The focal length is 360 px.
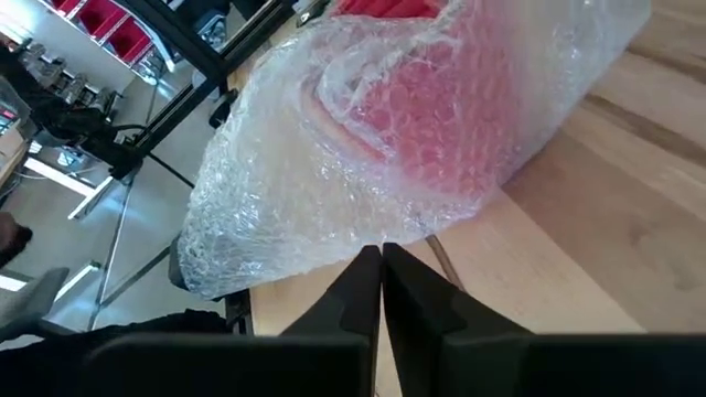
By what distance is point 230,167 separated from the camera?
6.05 inches

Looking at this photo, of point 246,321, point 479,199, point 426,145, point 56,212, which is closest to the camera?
point 426,145

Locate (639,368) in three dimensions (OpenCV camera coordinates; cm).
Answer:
(2.9, 1.7, 3.5)

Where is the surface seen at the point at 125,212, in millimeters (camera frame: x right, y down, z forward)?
(-1537, 83, 2391)

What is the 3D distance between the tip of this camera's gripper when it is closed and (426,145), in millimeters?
46

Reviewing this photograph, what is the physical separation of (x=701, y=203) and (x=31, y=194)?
10.758 ft

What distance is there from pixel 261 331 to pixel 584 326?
0.591 ft

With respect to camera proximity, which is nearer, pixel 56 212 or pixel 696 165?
pixel 696 165

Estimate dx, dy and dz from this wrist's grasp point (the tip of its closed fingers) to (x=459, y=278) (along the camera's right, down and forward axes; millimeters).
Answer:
(42, 20, 68)

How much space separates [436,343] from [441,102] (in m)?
0.086

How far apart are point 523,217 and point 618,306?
5.4cm

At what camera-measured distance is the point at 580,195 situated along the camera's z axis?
0.163m

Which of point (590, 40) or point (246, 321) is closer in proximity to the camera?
point (590, 40)

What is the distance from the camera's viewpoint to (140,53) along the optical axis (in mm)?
3606

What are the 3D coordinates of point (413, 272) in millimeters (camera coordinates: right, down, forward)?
(14, 17, 82)

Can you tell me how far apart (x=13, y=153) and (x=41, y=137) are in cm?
229.7

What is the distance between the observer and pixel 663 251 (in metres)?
0.133

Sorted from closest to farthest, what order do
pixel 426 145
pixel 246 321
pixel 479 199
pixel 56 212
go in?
pixel 426 145 < pixel 479 199 < pixel 246 321 < pixel 56 212

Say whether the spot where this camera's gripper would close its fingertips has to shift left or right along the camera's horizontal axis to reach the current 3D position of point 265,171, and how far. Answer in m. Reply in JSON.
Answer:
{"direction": "left", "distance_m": 0.048}

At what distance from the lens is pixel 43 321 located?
0.586 meters

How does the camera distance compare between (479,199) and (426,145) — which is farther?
(479,199)

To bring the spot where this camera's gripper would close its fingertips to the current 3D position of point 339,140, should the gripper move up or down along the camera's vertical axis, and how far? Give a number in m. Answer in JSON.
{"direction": "up", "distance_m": 0.041}

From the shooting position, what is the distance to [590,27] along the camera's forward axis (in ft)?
0.519

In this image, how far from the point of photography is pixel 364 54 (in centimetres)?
11.9

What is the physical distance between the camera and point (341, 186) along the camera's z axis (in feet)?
0.523

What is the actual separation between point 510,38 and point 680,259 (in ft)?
0.336

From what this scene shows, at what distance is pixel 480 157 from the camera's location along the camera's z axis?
0.151 m
